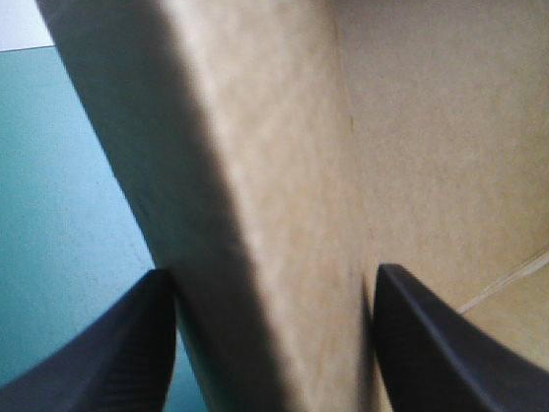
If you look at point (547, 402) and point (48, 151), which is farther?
point (48, 151)

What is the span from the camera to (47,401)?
6.8cm

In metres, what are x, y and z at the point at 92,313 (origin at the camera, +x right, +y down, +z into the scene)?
(-0.153, 0.090, 0.418)

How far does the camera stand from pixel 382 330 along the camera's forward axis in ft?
0.369

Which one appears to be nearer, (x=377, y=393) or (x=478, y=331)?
(x=478, y=331)

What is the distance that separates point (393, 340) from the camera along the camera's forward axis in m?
0.105

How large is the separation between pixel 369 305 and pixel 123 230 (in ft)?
1.186

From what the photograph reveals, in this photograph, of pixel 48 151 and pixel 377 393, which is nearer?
pixel 377 393

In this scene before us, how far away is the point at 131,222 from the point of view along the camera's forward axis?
1.522 feet

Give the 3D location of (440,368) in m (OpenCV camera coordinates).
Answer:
(0.027, 0.026, 0.081)

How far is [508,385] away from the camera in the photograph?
7.0 cm

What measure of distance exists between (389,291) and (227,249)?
0.151 feet

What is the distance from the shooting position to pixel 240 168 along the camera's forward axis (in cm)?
6.9

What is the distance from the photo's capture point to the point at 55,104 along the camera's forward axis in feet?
1.684

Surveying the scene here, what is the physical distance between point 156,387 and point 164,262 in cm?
2.7

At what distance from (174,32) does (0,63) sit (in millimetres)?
560

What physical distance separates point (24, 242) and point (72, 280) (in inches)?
2.21

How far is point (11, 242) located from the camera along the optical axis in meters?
0.432

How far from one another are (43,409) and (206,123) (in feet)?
0.140

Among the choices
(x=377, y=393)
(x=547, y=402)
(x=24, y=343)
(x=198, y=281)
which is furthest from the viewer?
(x=24, y=343)

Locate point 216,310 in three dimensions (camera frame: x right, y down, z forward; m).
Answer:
(-0.011, 0.020, 0.093)

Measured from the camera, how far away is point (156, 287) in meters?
0.105

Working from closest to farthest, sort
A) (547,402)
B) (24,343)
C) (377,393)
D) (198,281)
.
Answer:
(547,402)
(198,281)
(377,393)
(24,343)
